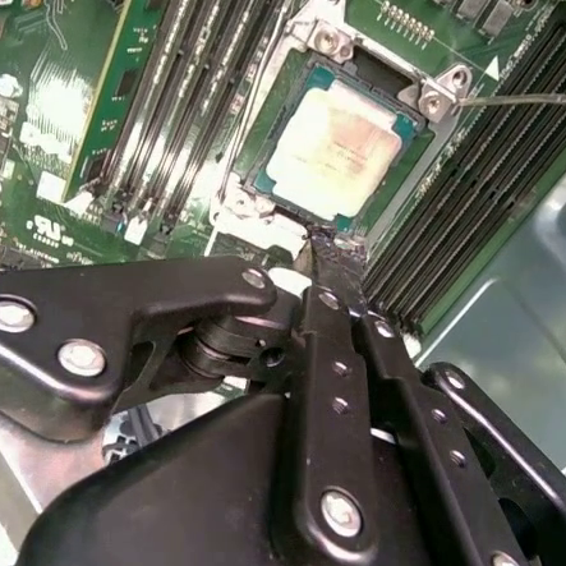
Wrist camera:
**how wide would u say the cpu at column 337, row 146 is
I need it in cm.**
4.4 centimeters.

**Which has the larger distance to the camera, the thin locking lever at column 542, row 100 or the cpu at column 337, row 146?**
The cpu.

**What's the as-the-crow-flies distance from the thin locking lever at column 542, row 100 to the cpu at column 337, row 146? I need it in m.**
0.073 meters.

